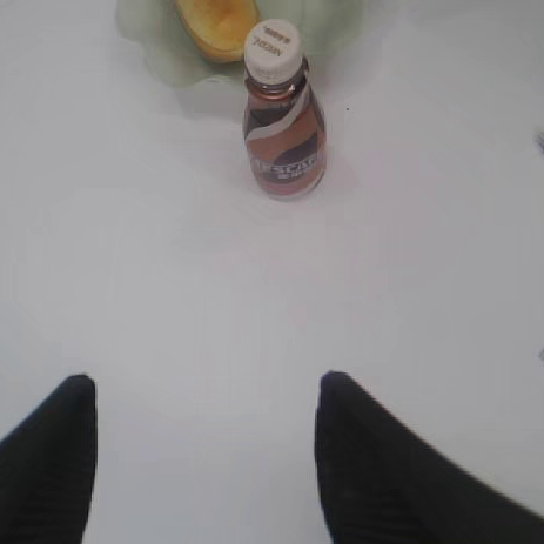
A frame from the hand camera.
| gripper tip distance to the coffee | 27.8 cm |
